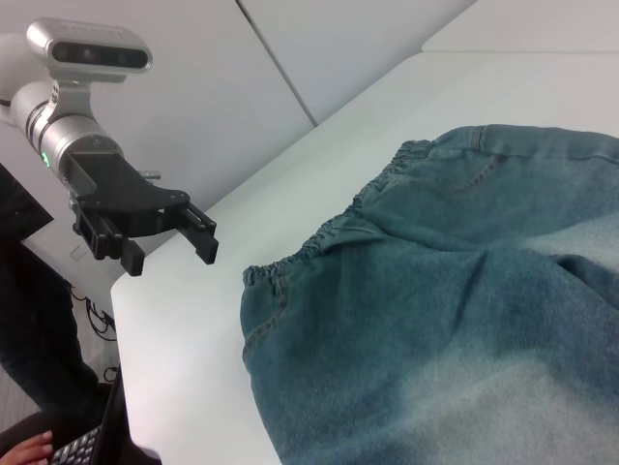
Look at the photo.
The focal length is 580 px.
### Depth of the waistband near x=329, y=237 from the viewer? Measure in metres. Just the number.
0.591

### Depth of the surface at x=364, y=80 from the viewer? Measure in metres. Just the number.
0.977

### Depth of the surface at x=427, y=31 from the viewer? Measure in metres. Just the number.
0.984

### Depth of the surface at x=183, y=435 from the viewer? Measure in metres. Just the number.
0.512

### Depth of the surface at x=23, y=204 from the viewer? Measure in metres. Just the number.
1.768

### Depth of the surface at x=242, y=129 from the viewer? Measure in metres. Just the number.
0.929

